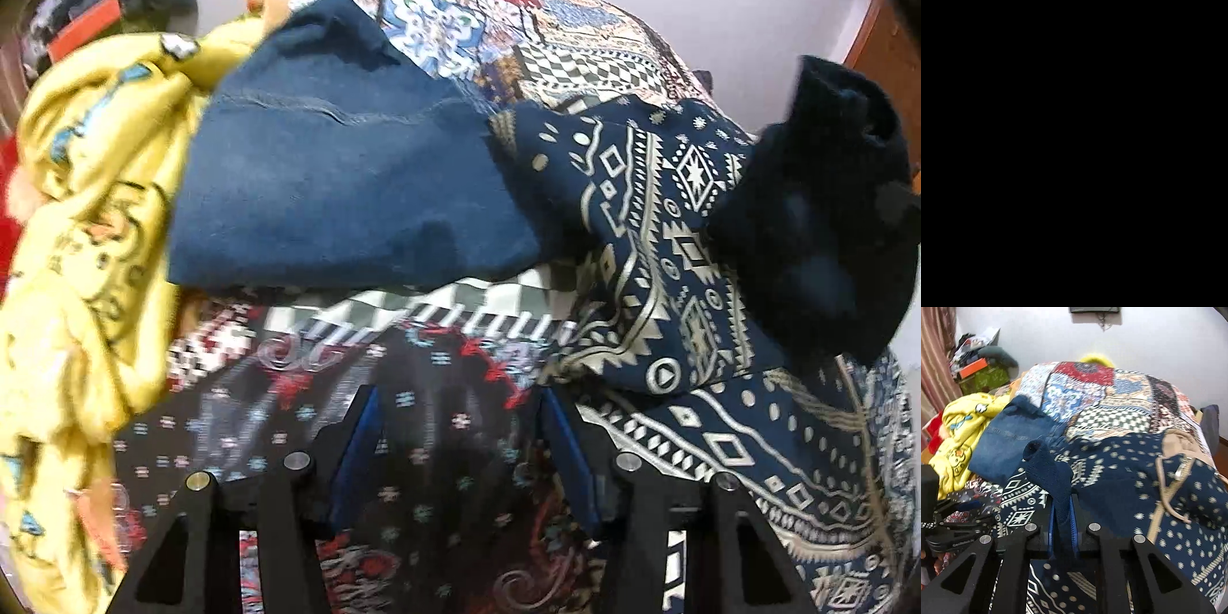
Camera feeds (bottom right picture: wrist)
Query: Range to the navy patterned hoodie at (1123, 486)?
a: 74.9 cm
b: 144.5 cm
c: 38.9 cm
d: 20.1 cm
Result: d
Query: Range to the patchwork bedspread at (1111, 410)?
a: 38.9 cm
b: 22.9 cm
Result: a
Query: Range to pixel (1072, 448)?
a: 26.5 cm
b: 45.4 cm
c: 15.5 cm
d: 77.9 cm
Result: a
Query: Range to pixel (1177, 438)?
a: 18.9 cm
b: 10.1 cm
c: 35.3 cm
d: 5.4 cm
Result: c
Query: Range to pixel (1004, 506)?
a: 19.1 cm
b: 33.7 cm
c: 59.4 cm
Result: a
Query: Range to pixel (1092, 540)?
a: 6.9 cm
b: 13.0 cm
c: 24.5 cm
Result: a
